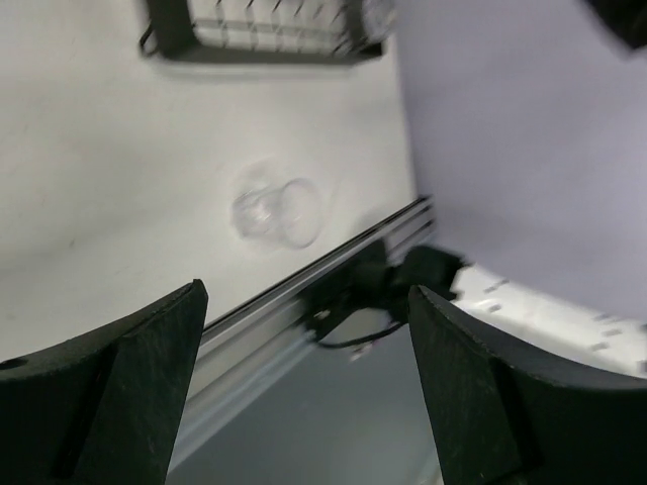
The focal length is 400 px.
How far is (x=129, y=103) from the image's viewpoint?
316mm

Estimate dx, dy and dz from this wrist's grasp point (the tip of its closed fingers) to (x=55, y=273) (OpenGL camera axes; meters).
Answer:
(-0.183, -0.002, -0.127)

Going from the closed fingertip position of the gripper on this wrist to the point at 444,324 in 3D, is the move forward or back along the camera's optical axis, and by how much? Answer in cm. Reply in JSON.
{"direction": "back", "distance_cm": 4.4}

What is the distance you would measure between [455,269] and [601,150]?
317 millimetres

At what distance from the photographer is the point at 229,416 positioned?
0.400 m

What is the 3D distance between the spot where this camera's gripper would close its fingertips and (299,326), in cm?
34.4

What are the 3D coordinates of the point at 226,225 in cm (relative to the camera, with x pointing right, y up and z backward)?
(-9.5, 1.9, -39.6)

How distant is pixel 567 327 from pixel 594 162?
30.7 cm

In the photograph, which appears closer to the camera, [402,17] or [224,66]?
[224,66]

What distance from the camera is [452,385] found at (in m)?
0.100

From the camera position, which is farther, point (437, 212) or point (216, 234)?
point (437, 212)

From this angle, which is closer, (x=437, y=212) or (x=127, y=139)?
(x=127, y=139)

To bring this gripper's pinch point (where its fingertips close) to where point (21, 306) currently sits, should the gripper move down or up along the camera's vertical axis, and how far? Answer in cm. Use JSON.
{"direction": "down", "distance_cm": 2.3}

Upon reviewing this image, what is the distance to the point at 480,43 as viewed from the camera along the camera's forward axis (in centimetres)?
60.4

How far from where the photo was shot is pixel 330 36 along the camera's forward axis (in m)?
0.501

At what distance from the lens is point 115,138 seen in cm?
30.8

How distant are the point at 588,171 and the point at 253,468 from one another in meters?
0.610

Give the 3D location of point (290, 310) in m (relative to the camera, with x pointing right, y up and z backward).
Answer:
(-0.037, -0.078, -0.470)

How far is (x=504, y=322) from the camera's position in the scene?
0.411 metres

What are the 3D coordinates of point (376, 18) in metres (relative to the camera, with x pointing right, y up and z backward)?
(0.061, 0.255, -0.442)

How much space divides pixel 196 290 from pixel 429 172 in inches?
25.76

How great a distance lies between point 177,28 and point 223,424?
35.5 centimetres

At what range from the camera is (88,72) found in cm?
29.1

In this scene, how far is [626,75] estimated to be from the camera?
0.519 meters

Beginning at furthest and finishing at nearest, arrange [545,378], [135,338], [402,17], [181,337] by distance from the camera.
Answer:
[402,17], [181,337], [135,338], [545,378]

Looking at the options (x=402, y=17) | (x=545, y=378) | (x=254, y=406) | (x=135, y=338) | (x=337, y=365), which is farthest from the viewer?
(x=402, y=17)

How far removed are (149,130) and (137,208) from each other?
66 millimetres
